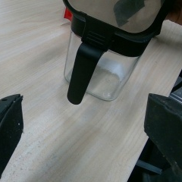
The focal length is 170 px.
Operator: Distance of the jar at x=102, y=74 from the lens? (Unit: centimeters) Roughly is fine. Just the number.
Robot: 17
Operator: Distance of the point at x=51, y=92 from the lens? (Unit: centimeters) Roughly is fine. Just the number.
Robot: 19
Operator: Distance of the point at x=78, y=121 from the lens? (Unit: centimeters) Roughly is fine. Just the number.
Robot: 17
